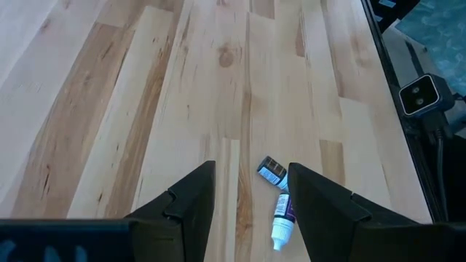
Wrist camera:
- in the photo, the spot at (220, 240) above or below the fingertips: below
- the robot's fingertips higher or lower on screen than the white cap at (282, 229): higher
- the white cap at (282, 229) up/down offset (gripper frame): down: 9.3 centimeters
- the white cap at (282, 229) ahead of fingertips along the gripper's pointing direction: 6.7 centimeters
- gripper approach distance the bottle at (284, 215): 7.4 centimeters
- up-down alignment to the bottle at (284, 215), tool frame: down: 8.4 centimeters
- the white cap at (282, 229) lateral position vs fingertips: right: 3.1 centimeters
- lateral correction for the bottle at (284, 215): right
